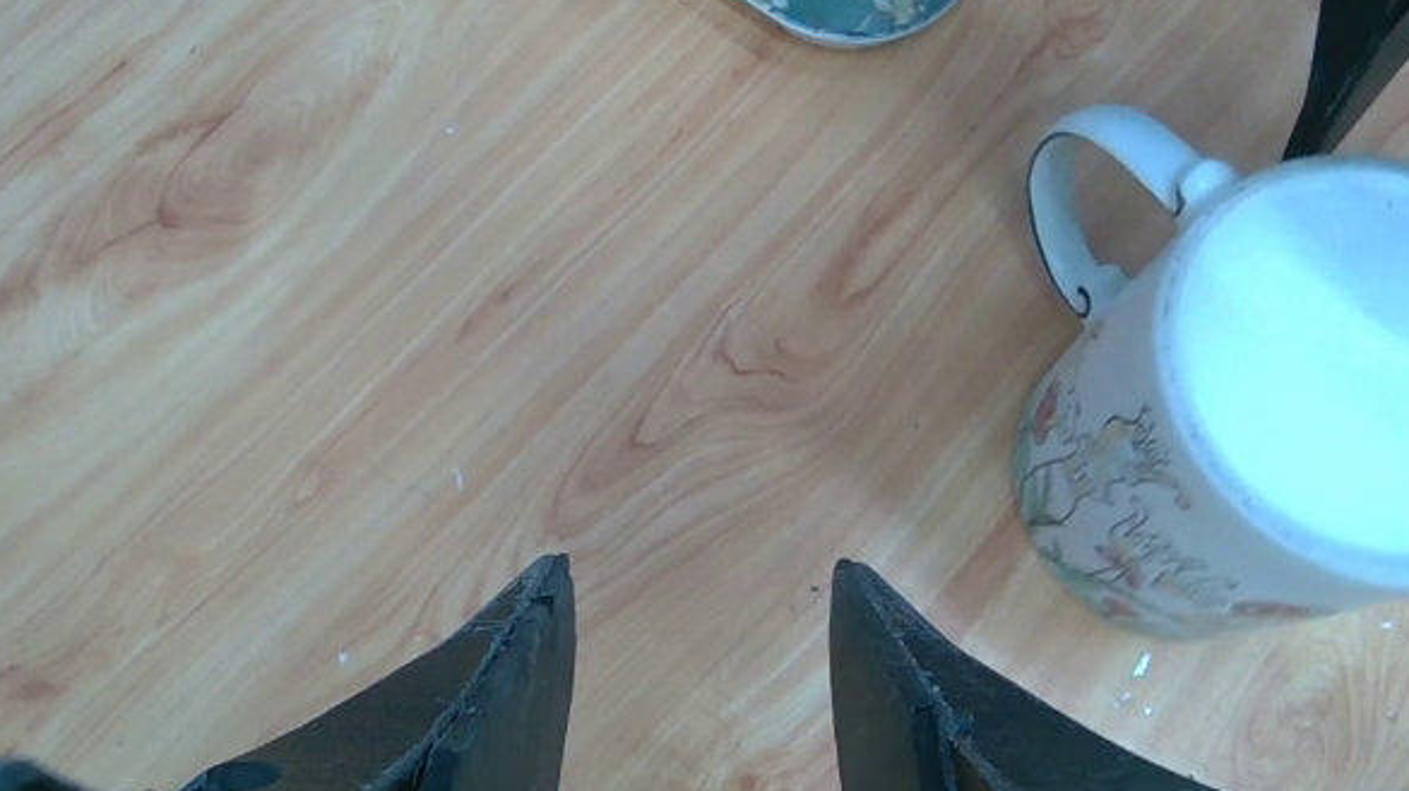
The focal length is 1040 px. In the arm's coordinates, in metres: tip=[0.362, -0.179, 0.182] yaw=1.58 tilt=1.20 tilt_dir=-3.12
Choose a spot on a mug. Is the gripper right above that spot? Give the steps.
Mug: pixel (1333, 390)
Spot straight below the gripper: (718, 688)
Gap right in the image ≈ 0.132 m
Gap up in the image ≈ 0.052 m
Image right, in the arm's axes = (cos(yaw), sin(yaw)) = (cos(1.58), sin(1.58)) = (-0.009, 1.000)
Image up, in the arm's axes = (-sin(yaw), cos(yaw)) = (-1.000, -0.009)
Move = gap right · image right + gap up · image up = 0.132 · (-0.009, 1.000) + 0.052 · (-1.000, -0.009) = (-0.053, 0.132) m
Target = tip + move = (0.362, -0.179) + (-0.053, 0.132) = (0.309, -0.047) m
Distance to move = √((-0.053)² + 0.132²) = 0.142 m
Lined up (within 0.02 m)? 0.142 ≥ 0.02, so no
